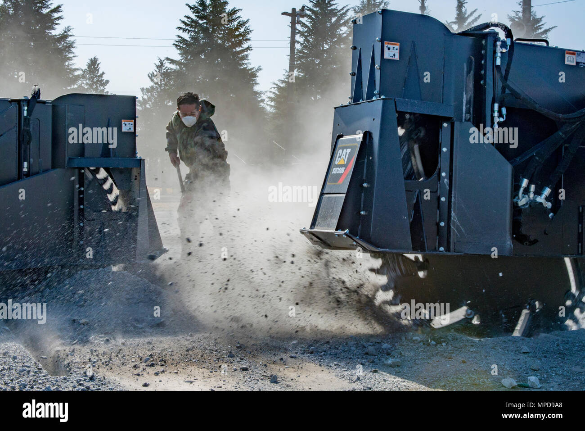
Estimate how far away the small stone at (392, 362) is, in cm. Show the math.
Edge pixels: (384, 362), (400, 363)
True span ~ 12.3 cm
Apparent span = sqrt((400 - 384)**2 + (363 - 362)**2) = 16 px
Focal length ~ 560 px
Depth = focal length * true span / apparent span = 560 * 12.3 / 16 = 430.5 cm
